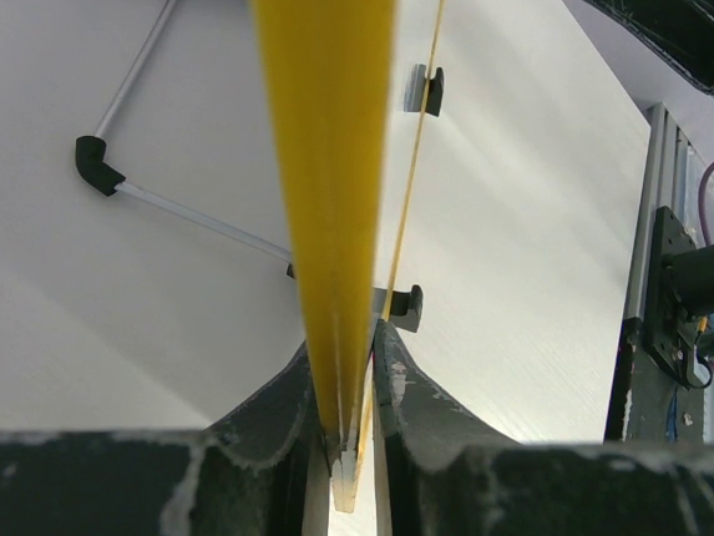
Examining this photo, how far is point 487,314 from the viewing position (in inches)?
13.52

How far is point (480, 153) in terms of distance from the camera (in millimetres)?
396

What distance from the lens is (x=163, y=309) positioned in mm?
219

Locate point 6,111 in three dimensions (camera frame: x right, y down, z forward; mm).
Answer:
(-135, -60, 205)

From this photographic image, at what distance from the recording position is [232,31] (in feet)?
0.939

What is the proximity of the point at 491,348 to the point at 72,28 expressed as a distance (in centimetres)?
27.9

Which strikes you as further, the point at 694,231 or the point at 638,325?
the point at 694,231

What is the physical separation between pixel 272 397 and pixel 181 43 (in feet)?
0.752

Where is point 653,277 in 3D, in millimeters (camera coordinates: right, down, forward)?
(276, 9, 496)

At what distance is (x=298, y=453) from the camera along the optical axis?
0.068 m

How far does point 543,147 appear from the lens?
459 mm

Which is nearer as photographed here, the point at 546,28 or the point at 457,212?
the point at 457,212

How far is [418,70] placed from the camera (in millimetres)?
376

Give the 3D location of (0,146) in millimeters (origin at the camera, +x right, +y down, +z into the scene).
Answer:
(-133, -46, 200)

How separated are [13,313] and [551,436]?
1.010 feet

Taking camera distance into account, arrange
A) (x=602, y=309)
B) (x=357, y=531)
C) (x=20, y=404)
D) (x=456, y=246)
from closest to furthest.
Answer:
(x=20, y=404), (x=357, y=531), (x=456, y=246), (x=602, y=309)

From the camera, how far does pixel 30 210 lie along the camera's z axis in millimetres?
200

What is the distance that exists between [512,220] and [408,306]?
0.169m

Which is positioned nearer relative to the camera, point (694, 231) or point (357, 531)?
point (357, 531)

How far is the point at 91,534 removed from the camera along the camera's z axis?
0.030m

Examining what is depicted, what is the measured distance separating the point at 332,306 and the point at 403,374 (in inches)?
1.68

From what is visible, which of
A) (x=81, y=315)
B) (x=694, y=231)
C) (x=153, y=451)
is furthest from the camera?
(x=694, y=231)

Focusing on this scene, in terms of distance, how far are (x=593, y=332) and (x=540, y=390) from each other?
0.315 feet
